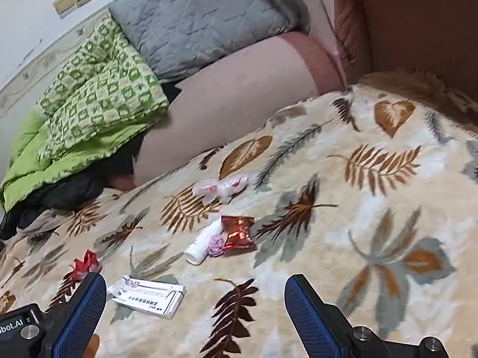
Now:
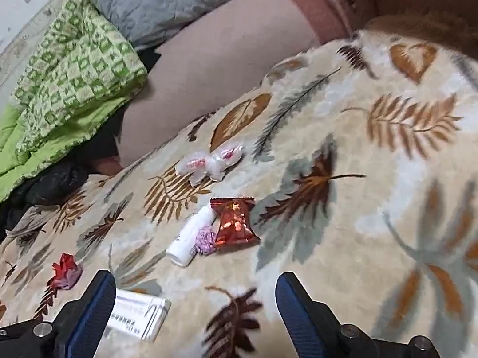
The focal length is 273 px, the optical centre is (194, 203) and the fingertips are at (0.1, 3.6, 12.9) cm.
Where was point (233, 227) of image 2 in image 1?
[238, 236]
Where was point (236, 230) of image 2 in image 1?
[240, 238]
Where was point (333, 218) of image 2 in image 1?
[312, 233]
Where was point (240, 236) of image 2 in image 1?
[243, 243]
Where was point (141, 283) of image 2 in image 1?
[159, 277]
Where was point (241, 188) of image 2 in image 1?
[244, 209]
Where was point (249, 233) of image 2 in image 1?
[250, 241]
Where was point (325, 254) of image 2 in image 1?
[303, 257]
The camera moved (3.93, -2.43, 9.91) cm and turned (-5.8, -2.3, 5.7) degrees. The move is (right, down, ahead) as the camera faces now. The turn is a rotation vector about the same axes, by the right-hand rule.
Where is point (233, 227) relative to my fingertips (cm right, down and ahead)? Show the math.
Same point in image 1: (238, 236)
Lens distortion: small
Without the rotation = (238, 236) rotated by (5.8, 2.3, -5.7) degrees = (251, 203)
Parallax in y = 203 - 227 = -24 px
Pixels from centre = 203 - 203 = 0 px
Depth = (focal length * move down - pixels from centre * move ahead) / parallax = (273 * (-2.43) - 0 * 9.91) / (-24) = (-663.39 - 0) / (-24) = -663.39 / (-24) = 27.6 cm
Right of the camera = (x - centre x) * depth / focal length = (233 - 194) * 27.6 / 273 = 3.9 cm
Down from the camera = (y - centre y) * depth / focal length = (227 - 203) * 27.6 / 273 = 2.4 cm
From the fingertips = (right, down, depth) - fingertips = (3.9, 2.4, 27.6) - (0.1, 3.6, 12.9) = (3.8, -1.2, 14.7) cm
Between the fingers? no
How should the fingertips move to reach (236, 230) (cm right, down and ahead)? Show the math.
Same point in image 1: (240, 238)
Lens distortion: small
Without the rotation = (240, 238) rotated by (5.8, 2.3, -5.7) degrees = (253, 205)
Parallax in y = 205 - 230 = -25 px
Pixels from centre = 205 - 203 = 2 px
Depth = (focal length * move down - pixels from centre * move ahead) / parallax = (273 * (-2.43) - 2 * 9.91) / (-25) = (-663.39 - 19.82) / (-25) = -683.21 / (-25) = 27.3 cm
Right of the camera = (x - centre x) * depth / focal length = (236 - 194) * 27.3 / 273 = 4.2 cm
Down from the camera = (y - centre y) * depth / focal length = (230 - 203) * 27.3 / 273 = 2.7 cm
From the fingertips = (right, down, depth) - fingertips = (4.2, 2.7, 27.3) - (0.1, 3.6, 12.9) = (4.1, -0.9, 14.4) cm
Between the fingers? no
